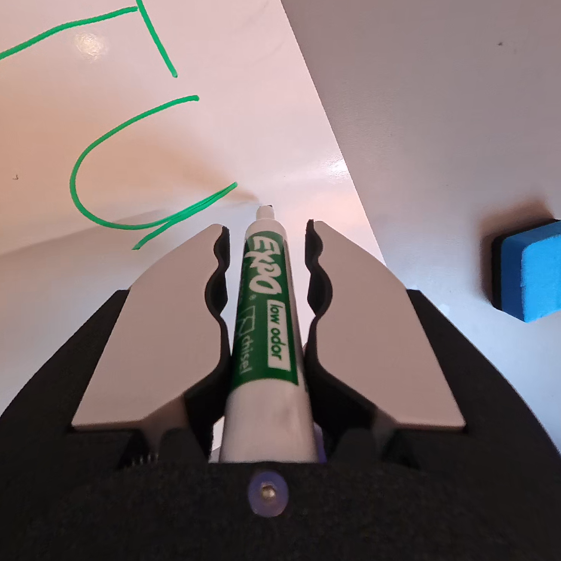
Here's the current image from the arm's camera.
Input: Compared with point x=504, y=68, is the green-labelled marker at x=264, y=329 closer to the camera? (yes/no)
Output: Yes.
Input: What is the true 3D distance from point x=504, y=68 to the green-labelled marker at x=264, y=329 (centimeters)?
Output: 19.3
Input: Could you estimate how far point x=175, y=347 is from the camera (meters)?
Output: 0.078
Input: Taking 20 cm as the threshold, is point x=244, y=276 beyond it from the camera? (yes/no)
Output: No.
